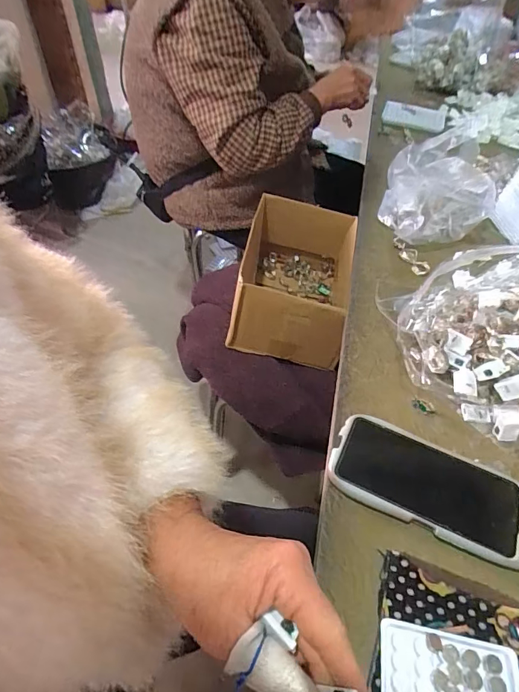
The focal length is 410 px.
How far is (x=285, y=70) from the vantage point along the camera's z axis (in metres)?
0.823

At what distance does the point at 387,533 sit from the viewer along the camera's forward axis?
36.2 cm

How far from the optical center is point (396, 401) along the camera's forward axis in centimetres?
44.4

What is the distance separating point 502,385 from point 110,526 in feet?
1.240

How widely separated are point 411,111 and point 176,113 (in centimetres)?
50.7

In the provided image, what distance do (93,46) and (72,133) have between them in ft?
1.755

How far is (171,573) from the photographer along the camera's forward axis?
231 mm

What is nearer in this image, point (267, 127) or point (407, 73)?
point (267, 127)

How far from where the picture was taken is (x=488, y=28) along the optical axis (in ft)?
3.151

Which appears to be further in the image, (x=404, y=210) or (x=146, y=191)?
(x=146, y=191)

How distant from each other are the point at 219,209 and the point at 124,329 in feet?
2.101

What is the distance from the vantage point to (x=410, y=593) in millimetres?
327

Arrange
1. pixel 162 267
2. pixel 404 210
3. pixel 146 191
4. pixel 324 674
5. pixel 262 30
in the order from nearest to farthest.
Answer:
pixel 324 674
pixel 404 210
pixel 262 30
pixel 146 191
pixel 162 267

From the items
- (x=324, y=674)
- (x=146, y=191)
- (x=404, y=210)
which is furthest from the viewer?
(x=146, y=191)

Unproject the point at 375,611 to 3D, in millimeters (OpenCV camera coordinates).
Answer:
(91, 207, 322)

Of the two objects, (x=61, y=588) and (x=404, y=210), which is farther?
(x=404, y=210)

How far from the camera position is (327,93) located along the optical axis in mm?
870

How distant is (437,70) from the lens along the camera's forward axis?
1003 millimetres

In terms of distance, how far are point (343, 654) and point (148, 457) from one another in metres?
0.153

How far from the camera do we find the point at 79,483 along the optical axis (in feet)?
0.670

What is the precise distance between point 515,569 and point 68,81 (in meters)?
2.377

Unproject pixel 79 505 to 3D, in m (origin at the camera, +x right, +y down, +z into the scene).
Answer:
(-0.087, 0.077, 0.200)

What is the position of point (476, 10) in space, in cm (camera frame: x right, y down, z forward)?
(51.1, -78.9, 97.3)
